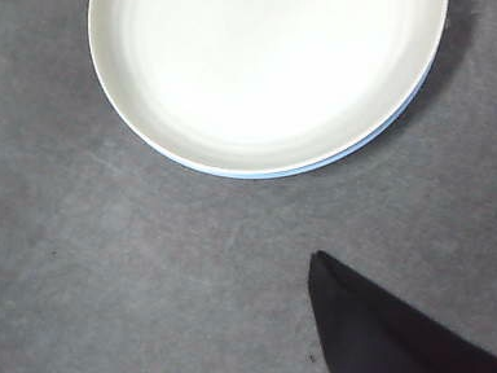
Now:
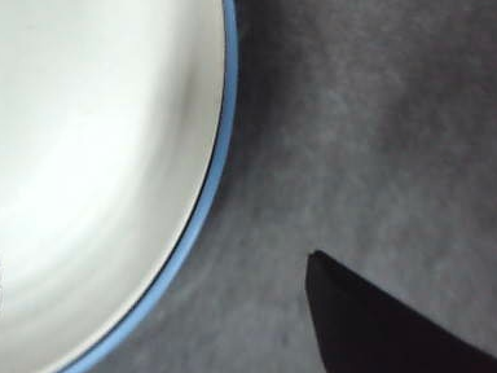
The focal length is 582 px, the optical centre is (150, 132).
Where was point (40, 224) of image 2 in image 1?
[303, 110]
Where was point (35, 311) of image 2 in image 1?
[291, 148]
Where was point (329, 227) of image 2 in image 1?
[464, 143]
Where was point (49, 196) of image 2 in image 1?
[312, 97]
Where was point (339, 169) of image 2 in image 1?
[475, 115]
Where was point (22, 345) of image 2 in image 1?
[282, 160]
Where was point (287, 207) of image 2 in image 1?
[443, 129]
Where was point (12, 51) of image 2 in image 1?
[310, 26]
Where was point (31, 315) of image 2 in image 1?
[288, 150]
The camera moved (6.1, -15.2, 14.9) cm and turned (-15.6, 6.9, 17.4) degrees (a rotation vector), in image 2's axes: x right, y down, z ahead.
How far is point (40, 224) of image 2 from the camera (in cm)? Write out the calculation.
In image 1: (303, 110)
Lens distortion: small
With the camera's turn undone = (303, 110) rotated by (15.6, -6.9, -17.4) degrees = (199, -86)
Shift in y = -86 - 224 = -310 px
Pixels from centre = -86 - 132 = -218 px
Depth = (focal length · move down - pixels from centre · move ahead) / shift = (582 · (-15.2) - (-218) · 14.9) / (-310) = (-8846.4 - (-3248.2)) / (-310) = -5598.2 / (-310) = 18.1 cm
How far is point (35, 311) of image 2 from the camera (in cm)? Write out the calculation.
In image 1: (291, 148)
Lens distortion: small
With the camera's turn undone = (291, 148) rotated by (15.6, -6.9, -17.4) degrees = (197, -43)
Shift in y = -43 - 311 = -354 px
Pixels from centre = -43 - 132 = -175 px
Depth = (focal length · move down - pixels from centre · move ahead) / shift = (582 · (-15.2) - (-175) · 14.9) / (-354) = (-8846.4 - (-2607.5)) / (-354) = -6238.9 / (-354) = 17.6 cm
